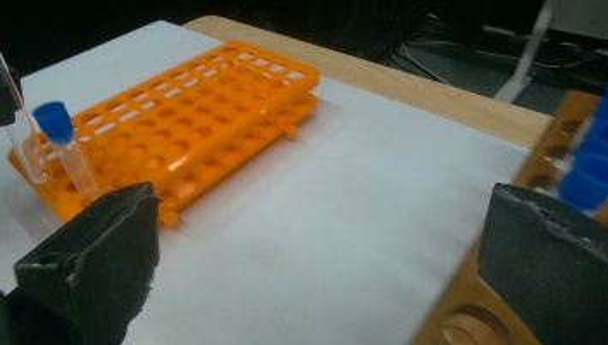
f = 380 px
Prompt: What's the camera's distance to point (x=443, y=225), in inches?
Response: Roughly 10.9 inches from the viewpoint.

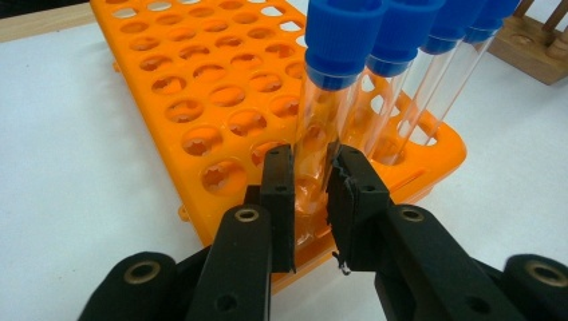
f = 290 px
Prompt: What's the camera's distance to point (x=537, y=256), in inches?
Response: Roughly 2.4 inches from the viewpoint.

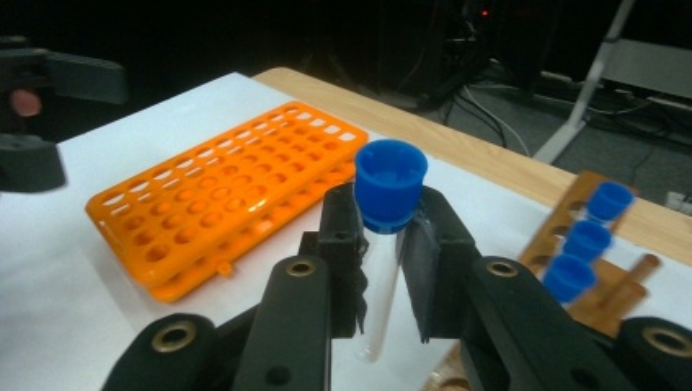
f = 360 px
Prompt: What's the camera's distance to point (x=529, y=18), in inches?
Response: Roughly 59.6 inches from the viewpoint.

